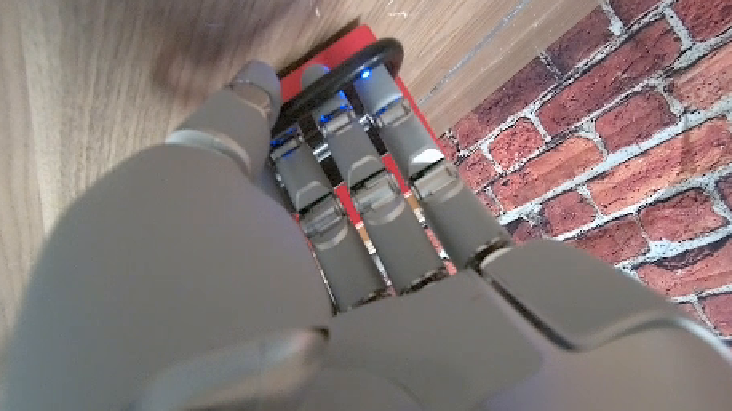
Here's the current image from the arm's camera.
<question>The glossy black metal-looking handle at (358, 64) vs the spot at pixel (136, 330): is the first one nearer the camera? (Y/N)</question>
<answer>N</answer>
